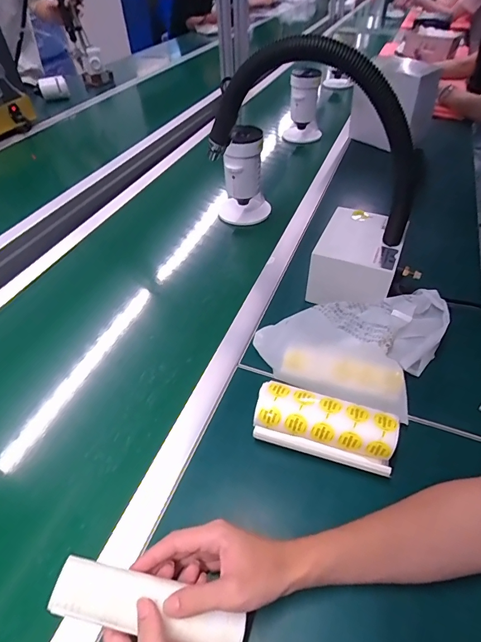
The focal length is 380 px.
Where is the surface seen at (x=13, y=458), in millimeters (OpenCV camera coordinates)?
(-633, 383, 1059)

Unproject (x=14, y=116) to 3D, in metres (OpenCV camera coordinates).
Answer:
(-0.742, -0.672, 1.251)

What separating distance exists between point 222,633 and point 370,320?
16.04 inches

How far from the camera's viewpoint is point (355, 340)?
0.56m

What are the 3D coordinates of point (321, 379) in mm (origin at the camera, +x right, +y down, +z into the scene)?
(112, 81, 527)

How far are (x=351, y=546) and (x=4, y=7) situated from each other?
6.343 ft

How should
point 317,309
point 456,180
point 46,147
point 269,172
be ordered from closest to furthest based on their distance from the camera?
point 317,309 → point 456,180 → point 269,172 → point 46,147

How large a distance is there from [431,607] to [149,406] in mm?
380

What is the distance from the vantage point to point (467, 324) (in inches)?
24.23

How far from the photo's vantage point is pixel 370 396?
51.2 cm

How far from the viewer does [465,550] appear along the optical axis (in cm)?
35.8

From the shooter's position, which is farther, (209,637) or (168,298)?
(168,298)

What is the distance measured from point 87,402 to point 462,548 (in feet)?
1.56

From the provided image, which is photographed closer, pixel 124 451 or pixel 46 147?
pixel 124 451

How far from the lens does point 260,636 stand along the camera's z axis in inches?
13.91

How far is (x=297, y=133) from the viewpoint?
121.3 cm

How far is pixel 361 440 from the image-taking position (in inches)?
17.04

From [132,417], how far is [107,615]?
23.4 cm

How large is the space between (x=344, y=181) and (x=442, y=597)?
101.2cm

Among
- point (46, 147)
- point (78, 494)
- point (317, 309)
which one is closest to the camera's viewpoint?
point (78, 494)

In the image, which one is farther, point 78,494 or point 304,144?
point 304,144

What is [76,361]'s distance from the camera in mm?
1530

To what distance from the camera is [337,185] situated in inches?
44.20
